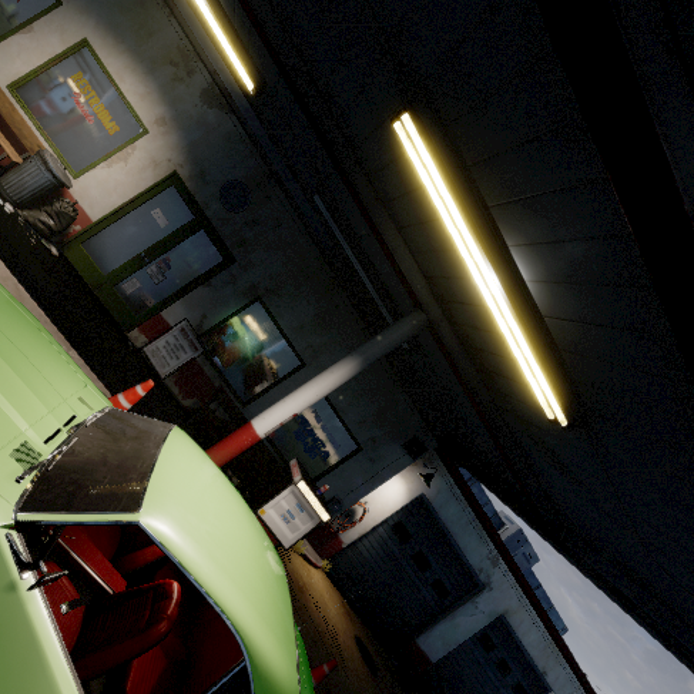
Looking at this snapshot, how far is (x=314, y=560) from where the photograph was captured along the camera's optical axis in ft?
34.5

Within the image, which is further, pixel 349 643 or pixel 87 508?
pixel 349 643

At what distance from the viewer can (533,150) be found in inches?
107

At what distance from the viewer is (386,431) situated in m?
10.1

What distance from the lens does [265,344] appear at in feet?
30.3

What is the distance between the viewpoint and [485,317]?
15.5 ft

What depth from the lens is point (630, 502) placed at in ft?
14.3

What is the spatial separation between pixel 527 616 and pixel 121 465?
14.1 m

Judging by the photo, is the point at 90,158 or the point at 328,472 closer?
the point at 90,158

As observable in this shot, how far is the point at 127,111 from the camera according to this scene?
26.1ft

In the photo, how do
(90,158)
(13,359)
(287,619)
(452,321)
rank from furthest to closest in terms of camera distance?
(90,158)
(452,321)
(287,619)
(13,359)

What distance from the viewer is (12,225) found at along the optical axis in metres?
6.72

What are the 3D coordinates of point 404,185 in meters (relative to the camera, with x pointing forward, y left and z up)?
(4.54, -0.55, 1.58)

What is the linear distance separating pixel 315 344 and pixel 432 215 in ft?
17.6

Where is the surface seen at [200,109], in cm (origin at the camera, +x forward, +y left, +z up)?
(818, 267, 431)

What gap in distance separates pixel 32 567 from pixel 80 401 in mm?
1605

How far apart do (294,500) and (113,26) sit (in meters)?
8.36

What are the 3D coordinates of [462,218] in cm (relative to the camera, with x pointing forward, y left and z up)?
(366, -90, 101)

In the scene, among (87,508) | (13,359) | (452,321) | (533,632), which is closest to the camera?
(87,508)

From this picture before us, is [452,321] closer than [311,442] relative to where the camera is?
Yes

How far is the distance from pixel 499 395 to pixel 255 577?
3881 mm

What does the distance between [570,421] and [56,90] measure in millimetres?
9326

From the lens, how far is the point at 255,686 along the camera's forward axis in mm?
2548
